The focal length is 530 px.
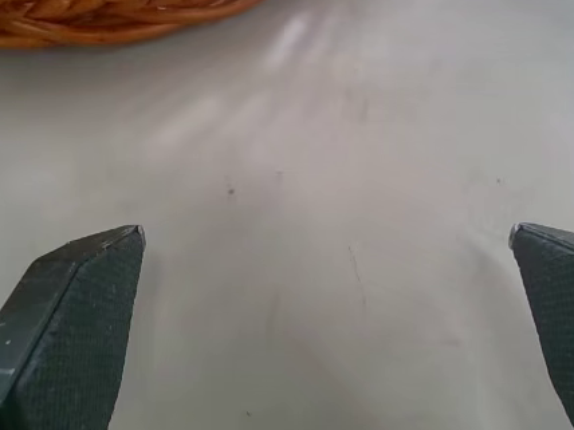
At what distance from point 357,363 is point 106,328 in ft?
0.163

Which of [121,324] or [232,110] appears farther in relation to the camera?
[232,110]

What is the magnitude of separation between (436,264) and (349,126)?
0.048 metres

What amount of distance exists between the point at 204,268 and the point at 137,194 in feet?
0.088

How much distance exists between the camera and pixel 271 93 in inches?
5.99

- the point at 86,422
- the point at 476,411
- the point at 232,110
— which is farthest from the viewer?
the point at 232,110

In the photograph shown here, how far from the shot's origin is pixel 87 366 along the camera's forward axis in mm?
72

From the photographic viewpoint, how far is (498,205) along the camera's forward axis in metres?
0.130

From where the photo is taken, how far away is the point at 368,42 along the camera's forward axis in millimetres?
168

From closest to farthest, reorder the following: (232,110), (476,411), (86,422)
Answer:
(86,422)
(476,411)
(232,110)

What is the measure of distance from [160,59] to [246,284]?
3.06 inches

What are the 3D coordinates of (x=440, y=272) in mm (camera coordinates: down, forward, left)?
(13, 118, -34)

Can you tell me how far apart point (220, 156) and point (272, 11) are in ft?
0.206

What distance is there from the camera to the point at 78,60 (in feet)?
0.495

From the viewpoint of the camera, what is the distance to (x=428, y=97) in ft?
0.507

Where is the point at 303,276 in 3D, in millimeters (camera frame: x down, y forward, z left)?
(14, 117, -4)

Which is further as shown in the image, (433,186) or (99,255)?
(433,186)

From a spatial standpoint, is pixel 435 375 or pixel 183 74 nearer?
pixel 435 375

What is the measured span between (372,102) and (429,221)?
0.144 ft

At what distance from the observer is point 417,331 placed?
0.109 meters

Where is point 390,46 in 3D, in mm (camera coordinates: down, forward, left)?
(-53, 168, -33)

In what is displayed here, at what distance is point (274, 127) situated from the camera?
14.4 cm

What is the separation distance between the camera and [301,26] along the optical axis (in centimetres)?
16.9
